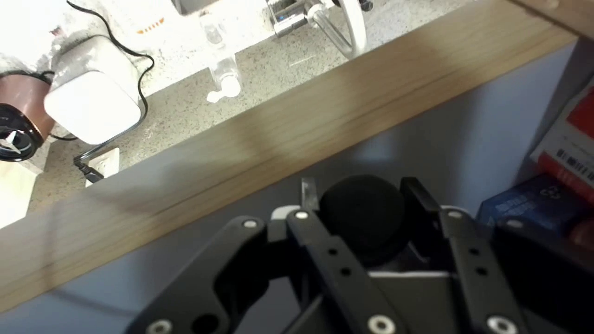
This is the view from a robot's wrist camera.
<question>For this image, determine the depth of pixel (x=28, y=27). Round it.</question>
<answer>25 in.</answer>
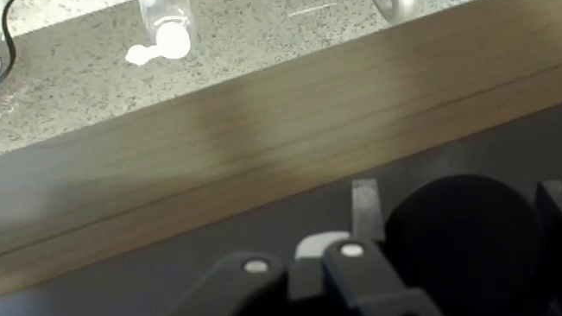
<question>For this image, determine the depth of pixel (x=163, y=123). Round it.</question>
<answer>9 in.</answer>
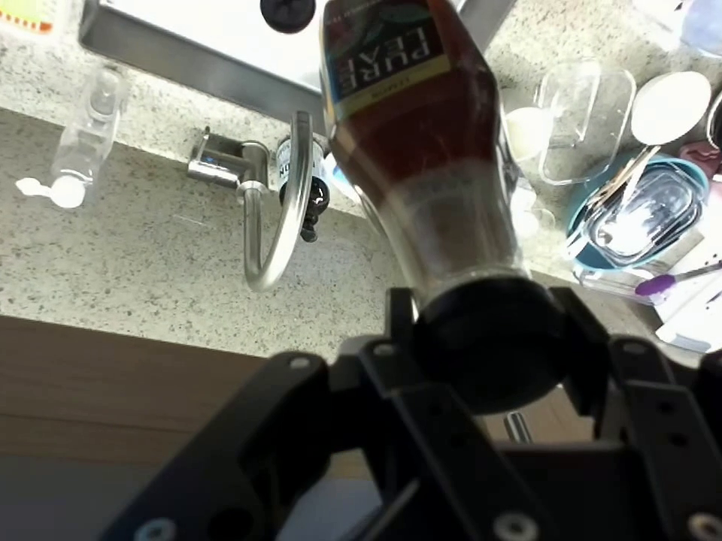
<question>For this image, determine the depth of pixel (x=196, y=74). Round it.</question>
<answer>33 in.</answer>
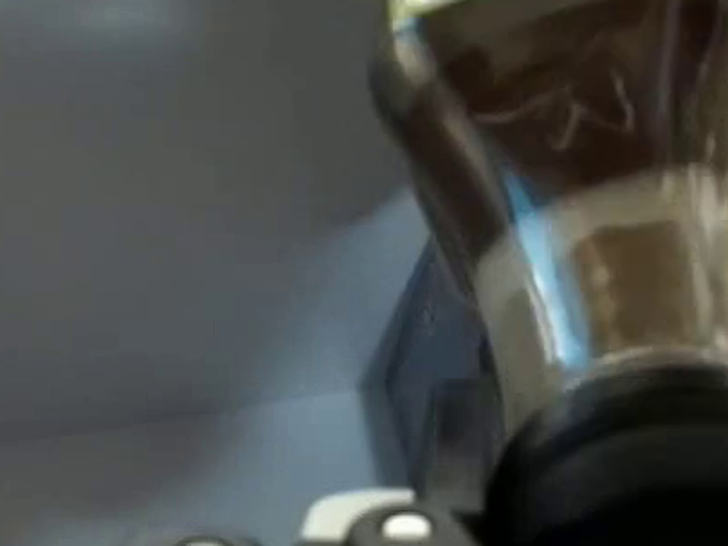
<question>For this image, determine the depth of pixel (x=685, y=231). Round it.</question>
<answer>6 in.</answer>
